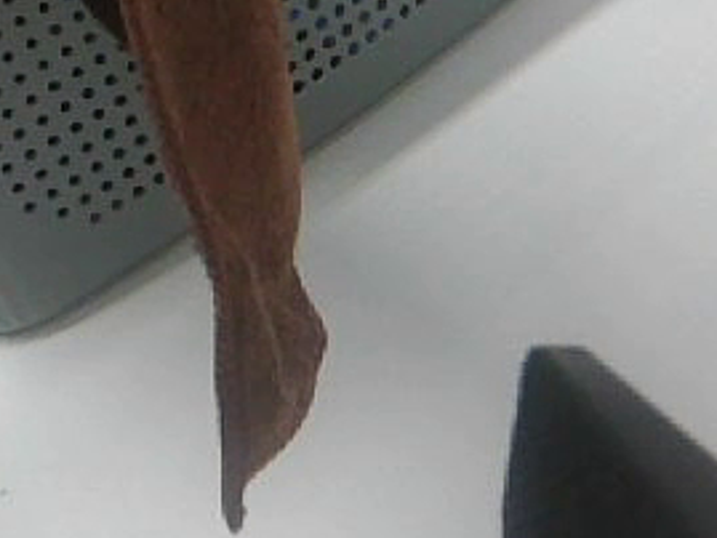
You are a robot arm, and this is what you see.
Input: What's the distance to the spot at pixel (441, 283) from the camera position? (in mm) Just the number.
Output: 446
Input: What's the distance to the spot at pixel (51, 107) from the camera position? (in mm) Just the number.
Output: 463
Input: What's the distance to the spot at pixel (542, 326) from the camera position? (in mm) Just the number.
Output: 417
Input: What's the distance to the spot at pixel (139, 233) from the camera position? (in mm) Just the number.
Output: 510
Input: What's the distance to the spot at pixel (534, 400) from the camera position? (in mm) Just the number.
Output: 117
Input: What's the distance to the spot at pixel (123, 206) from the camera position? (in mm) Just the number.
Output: 500
